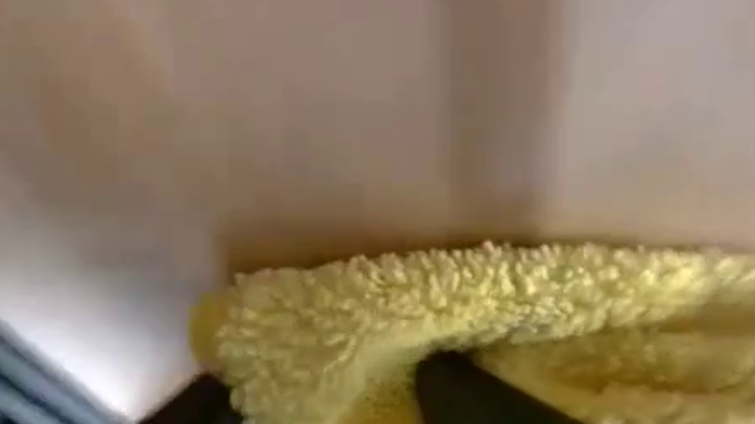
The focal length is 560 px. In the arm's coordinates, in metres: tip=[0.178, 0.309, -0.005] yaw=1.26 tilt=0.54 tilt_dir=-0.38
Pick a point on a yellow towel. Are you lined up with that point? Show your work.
Yellow towel: at (309, 349)
Where the gripper would land: (349, 370)
Gap right in the picture: about -0.008 m
Gap up in the picture: about 0.023 m
Picture right, in the arm's axes = (cos(yaw), sin(yaw)) = (cos(1.26), sin(1.26)) = (0.306, 0.952)
Picture up, in the arm's axes = (-sin(yaw), cos(yaw)) = (-0.952, 0.306)
Move = gap right * picture right + gap up * picture up = -0.008 * (0.306, 0.952) + 0.023 * (-0.952, 0.306) = (-0.024, -0.001) m
Target = tip + move = (0.178, 0.309) + (-0.024, -0.001) = (0.154, 0.308) m
Distance to move = sqrt((-0.024)^2 + (-0.001)^2) = 0.024 m
Lined up (within 0.02 m)? 0.024 >= 0.02, so no
